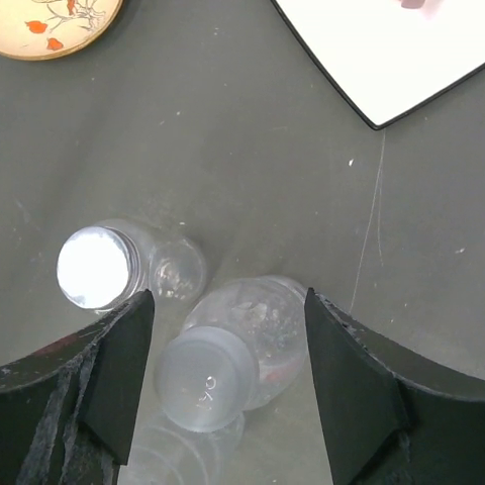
The span of the white cap at pixel <206, 369> from edge to edge is 3.1 cm.
Measured point to point, the slim bottle at pixel <114, 258> and the white cap at pixel <206, 369> are 13.7 cm apart.
